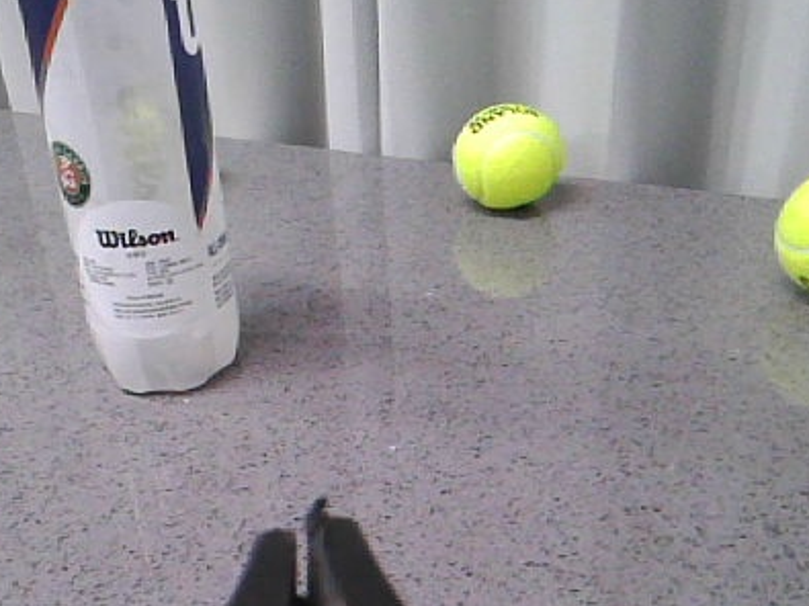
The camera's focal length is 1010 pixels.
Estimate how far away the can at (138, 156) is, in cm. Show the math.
Physical span ≈ 6.8 cm
Opposite edges: (55, 175), (211, 141)
Span in the image = √((211 - 55)² + (175 - 141)²) = 160 px
Depth = focal length · physical span / span in the image = 1010 · 6.8 / 160 = 42.9 cm
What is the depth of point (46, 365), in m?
0.53
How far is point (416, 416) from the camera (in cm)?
45.8
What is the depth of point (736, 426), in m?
0.43
